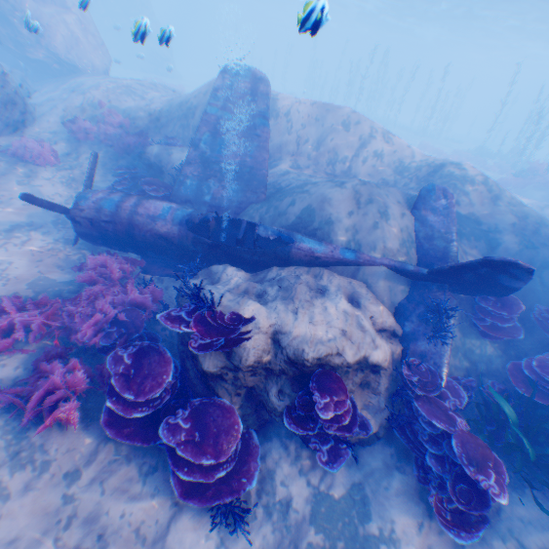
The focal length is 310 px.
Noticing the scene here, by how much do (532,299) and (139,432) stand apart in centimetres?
953

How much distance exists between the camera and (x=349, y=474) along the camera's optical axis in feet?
17.8

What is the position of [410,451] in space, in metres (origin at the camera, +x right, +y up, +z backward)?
(2.60, -3.39, -5.71)

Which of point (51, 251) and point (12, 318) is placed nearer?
point (12, 318)

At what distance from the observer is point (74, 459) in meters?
4.80

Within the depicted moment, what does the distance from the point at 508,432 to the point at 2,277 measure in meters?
11.0

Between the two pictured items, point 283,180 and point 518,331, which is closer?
point 518,331

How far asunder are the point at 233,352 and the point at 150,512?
262 centimetres

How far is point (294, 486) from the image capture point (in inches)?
207

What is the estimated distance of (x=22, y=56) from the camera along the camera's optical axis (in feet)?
58.4

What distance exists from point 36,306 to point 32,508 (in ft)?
12.4

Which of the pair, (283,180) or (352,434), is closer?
(352,434)

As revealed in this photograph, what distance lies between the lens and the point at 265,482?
5.24 metres

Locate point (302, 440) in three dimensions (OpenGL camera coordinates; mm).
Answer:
(542, -3105, -5700)

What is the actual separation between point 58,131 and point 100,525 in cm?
1490

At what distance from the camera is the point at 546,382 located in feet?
20.3

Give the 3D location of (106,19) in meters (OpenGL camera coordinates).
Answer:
(-19.78, 30.27, -39.25)

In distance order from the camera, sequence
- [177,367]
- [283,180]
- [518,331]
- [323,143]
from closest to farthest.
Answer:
[177,367] → [518,331] → [283,180] → [323,143]

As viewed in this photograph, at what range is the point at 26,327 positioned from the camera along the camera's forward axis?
20.8ft

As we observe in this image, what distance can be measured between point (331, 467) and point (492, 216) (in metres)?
8.52

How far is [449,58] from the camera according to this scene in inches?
2979

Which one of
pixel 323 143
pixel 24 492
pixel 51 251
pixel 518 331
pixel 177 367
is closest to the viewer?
pixel 24 492

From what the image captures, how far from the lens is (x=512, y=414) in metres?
5.53
